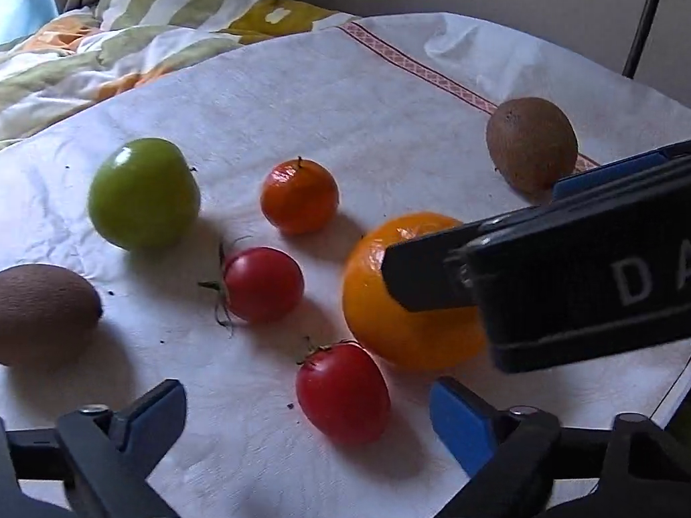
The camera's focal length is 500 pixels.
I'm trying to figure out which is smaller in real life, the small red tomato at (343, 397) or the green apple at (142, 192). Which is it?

The small red tomato.

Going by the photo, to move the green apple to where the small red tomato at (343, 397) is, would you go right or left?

Right.

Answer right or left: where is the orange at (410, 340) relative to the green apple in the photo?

Right.

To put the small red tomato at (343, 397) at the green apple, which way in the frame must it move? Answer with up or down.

Up.

